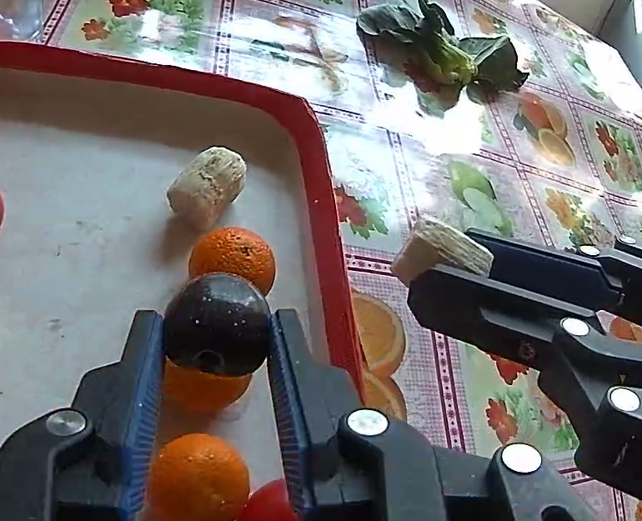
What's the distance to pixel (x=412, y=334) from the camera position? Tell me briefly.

It's 258mm away.

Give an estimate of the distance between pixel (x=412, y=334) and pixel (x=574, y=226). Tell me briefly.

215mm or so.

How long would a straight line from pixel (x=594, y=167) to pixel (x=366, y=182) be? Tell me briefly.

Approximately 295mm.

